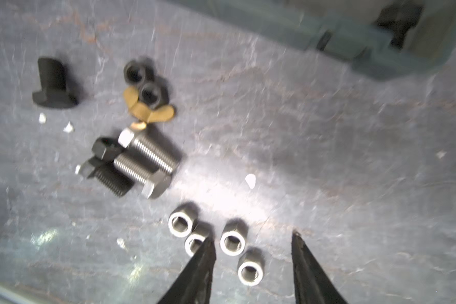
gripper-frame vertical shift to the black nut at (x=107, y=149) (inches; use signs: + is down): -0.7
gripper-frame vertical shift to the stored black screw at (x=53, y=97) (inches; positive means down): -2.3
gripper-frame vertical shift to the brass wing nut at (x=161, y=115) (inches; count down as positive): -1.7
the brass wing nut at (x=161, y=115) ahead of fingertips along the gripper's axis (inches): 3.7
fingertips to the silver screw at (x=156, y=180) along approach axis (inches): 2.6
